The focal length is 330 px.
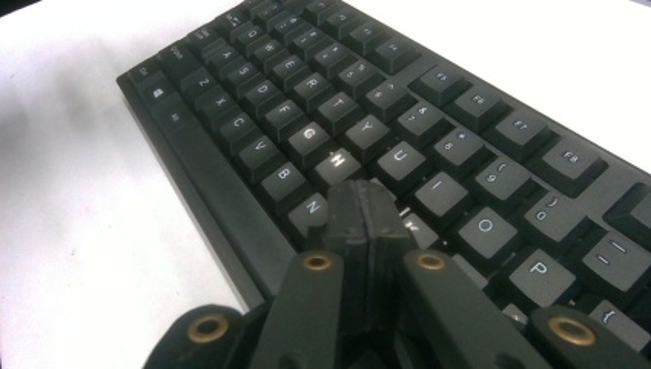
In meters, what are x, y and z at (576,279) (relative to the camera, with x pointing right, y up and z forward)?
(0.071, -0.027, 0.093)

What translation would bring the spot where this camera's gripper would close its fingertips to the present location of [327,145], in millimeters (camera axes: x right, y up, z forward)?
(-8, 22, 21)

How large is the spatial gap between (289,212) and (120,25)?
228mm

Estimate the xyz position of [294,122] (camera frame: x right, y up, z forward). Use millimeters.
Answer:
(-13, 26, 142)

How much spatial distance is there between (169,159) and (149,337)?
7.4 centimetres

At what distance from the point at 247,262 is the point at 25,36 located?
0.942 ft

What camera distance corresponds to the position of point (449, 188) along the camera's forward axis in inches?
4.47

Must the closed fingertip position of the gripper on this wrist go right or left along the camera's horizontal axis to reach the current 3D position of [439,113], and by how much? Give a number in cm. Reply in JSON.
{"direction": "right", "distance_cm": 3.6}

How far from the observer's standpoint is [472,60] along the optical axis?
0.17 meters

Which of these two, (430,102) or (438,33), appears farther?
(438,33)

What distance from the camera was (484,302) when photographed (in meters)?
0.06

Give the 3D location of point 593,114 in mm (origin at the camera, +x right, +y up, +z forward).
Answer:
(119, 31, 147)

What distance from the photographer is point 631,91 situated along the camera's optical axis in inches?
5.91

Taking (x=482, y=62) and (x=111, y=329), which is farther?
(x=482, y=62)

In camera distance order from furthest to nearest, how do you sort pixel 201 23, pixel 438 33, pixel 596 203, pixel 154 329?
pixel 201 23, pixel 438 33, pixel 154 329, pixel 596 203

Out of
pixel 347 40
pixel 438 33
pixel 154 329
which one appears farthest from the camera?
pixel 438 33

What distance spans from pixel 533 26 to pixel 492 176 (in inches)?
4.83

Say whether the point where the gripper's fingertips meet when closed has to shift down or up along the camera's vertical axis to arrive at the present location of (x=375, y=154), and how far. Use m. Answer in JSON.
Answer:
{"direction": "up", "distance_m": 0.018}

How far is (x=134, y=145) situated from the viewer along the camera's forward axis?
7.03 inches

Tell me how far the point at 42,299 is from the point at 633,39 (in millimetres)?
300

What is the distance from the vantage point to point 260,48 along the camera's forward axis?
0.563 ft

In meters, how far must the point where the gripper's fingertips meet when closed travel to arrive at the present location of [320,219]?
0.01

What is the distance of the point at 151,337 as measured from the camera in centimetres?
12.4

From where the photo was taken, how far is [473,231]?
0.343 feet

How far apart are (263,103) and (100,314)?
109 millimetres

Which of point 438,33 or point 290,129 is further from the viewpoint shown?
point 438,33

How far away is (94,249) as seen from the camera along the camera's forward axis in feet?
0.49
